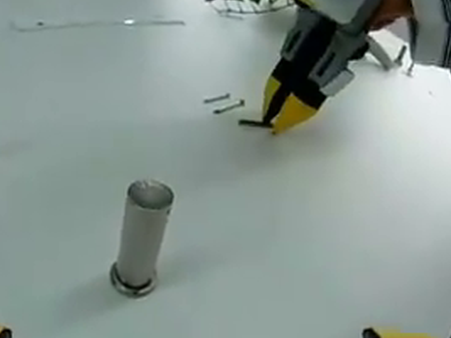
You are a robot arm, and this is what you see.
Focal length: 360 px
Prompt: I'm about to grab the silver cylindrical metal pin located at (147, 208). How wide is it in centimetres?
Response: 1.9

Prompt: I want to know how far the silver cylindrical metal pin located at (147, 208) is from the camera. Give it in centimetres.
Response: 14.4

